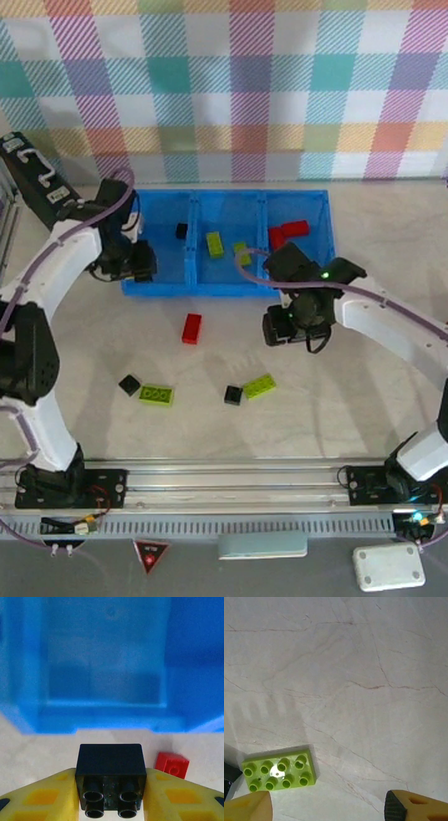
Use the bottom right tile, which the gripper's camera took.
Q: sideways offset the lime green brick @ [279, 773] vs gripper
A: 4.2 cm left
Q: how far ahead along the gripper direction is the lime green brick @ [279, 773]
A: about 10.0 cm
